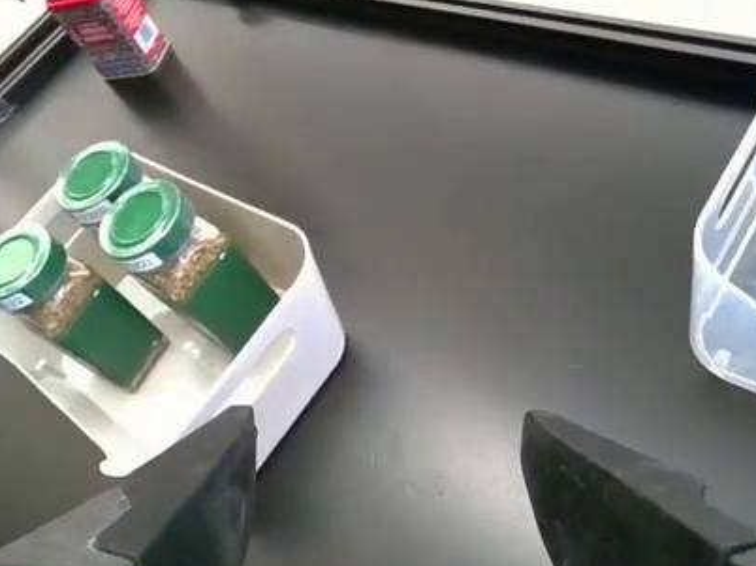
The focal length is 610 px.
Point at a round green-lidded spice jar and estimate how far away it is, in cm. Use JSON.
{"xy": [104, 172], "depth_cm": 30.2}
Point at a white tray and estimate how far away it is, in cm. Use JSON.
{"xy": [303, 361], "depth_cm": 29.8}
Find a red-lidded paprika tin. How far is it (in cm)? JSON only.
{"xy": [104, 15], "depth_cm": 50.7}
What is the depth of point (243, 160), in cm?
44.9
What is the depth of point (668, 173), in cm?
32.2
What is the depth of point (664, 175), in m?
0.323
